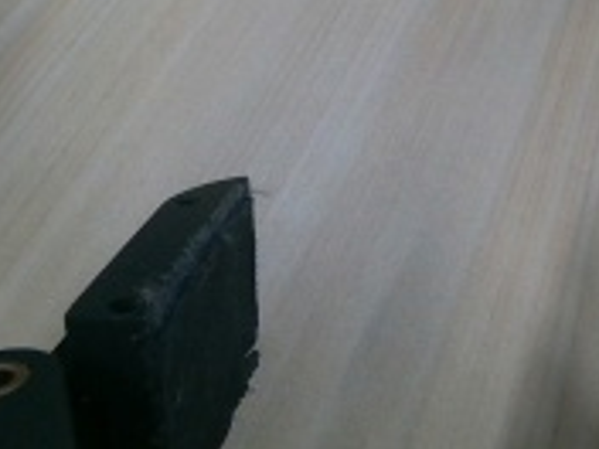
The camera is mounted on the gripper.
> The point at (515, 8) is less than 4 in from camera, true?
No
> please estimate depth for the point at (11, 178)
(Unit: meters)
0.164
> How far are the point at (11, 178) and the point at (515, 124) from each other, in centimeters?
10.6
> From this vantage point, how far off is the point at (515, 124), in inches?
6.1
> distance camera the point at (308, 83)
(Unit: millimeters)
166
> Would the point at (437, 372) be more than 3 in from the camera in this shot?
Yes
